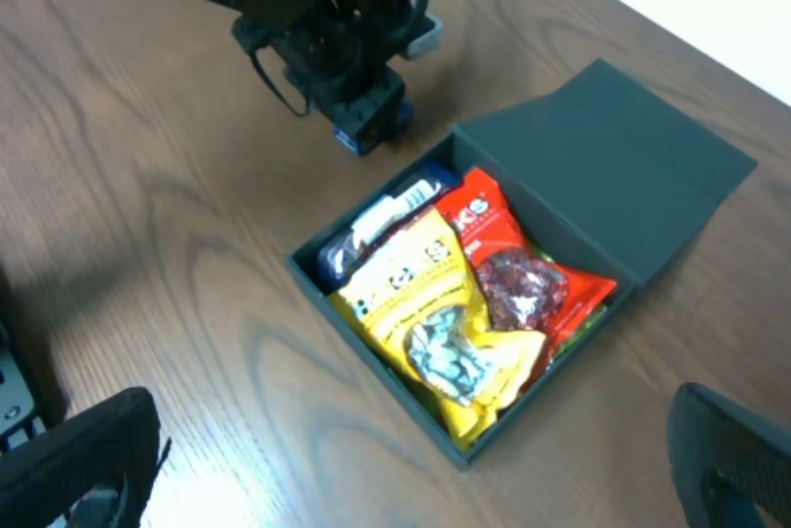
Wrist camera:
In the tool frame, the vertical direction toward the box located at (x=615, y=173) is down.
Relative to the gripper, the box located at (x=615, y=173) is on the right.
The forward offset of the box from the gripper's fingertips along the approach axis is 15.5 inches.
